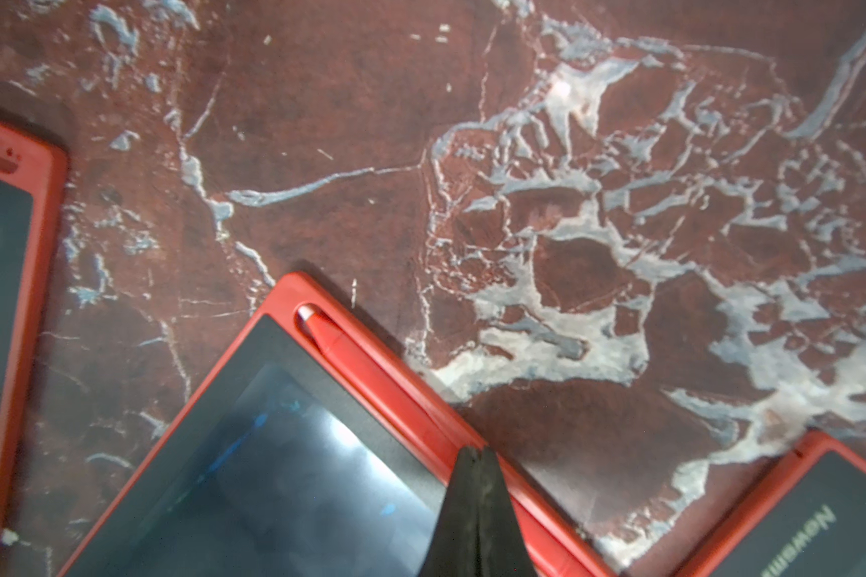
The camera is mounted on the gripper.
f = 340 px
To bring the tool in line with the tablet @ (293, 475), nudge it left.
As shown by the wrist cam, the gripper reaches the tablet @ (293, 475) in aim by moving down.
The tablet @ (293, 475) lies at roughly eleven centimetres from the camera.
